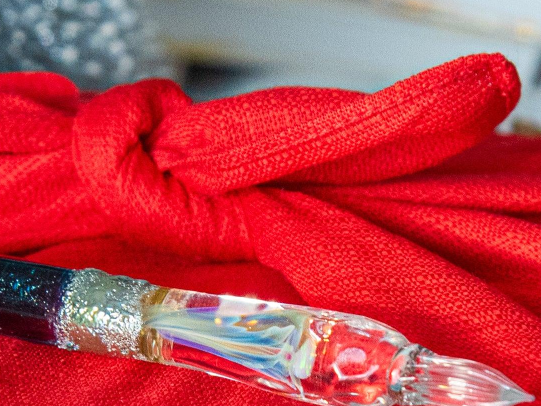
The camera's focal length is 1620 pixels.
### Roughly how long would you say the fabric knot at pixel (x=268, y=144) is, in millimetres?
89mm.

### Estimate the distance that separates the fabric knot at pixel (x=268, y=144) and the silver glitter pen section at pixel (x=103, y=314). Measure in millimetres.
49mm.

